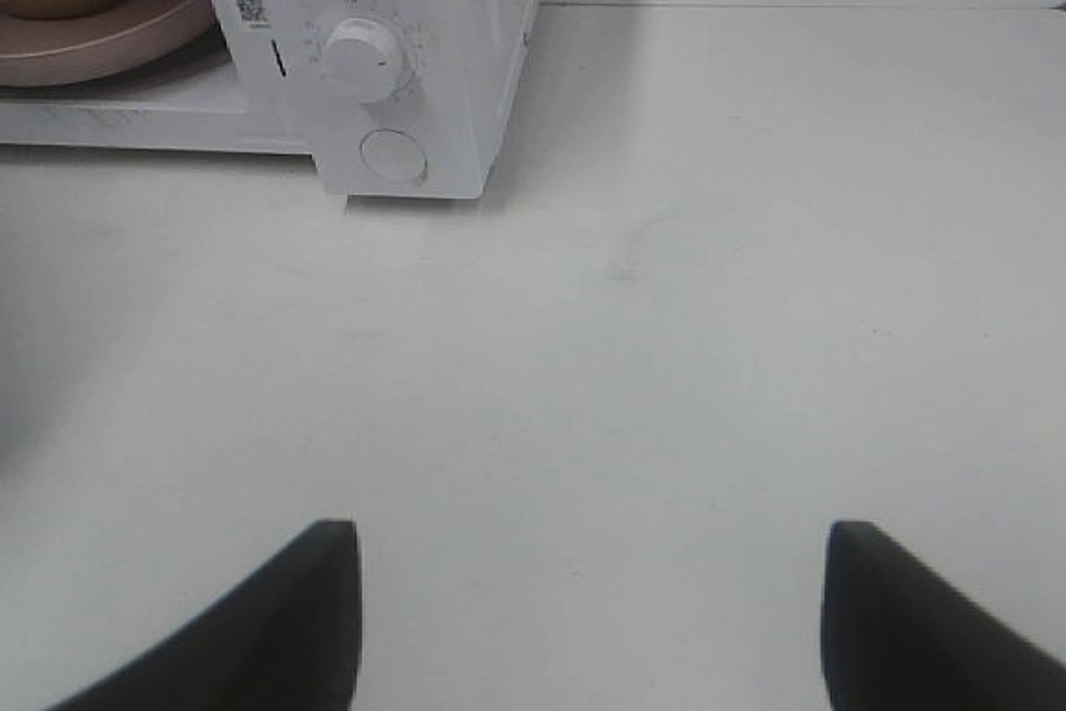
- If the photo were rotated 360 degrees, which side would the microwave at (361, 52) end up on, right or left?
1: left
2: right
- 1
- Which half of a non-mirrored copy of this photo contains the part of the microwave at (361, 52), right or left?
1: left
2: right
- 1
